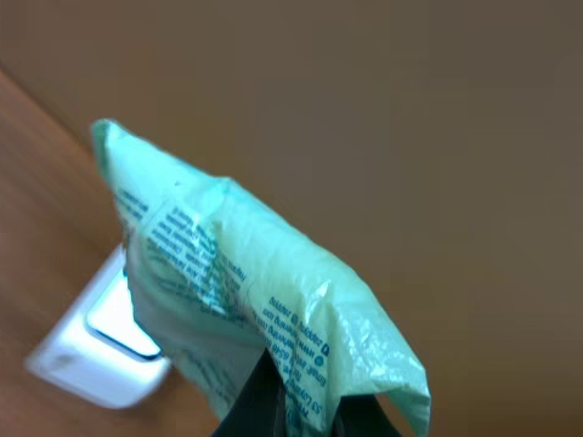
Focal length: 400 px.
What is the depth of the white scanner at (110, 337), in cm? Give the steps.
True span ≈ 9.8 cm
Endpoints: (72, 306), (163, 379)
Span in the image = √((163 − 72)² + (379 − 306)²) = 117 px
Distance = focal length × true span ÷ span in the image = 400 × 9.8 ÷ 117 = 33.5 cm
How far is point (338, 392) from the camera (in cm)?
6.8
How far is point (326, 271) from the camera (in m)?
0.08
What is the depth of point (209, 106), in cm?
39.8
